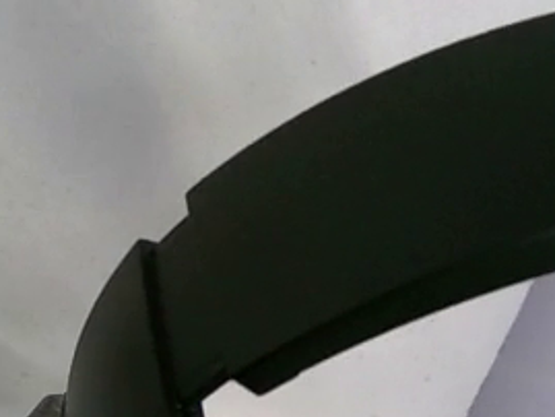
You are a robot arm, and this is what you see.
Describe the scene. A dark, curved band, resembling the headband of a pair of headphones, arches across the view from the lower left to the right edge. Behind it is a pale grey, softly shaded surface, with a greyer, slanted area in the lower right corner.
Report the depth value at pixel column 469, row 393. Around 600 mm
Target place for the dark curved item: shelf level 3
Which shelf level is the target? Level 3
If you stretched a string from pixel column 419, row 358 straight to the headband near column 409, row 166, how long would it be? Around 425 mm
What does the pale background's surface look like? It is mostly plain, with soft, blurry grey shading.
At what distance from the camera does the headband near column 409, row 166 appear? Around 77 mm
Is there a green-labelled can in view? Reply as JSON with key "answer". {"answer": "no"}
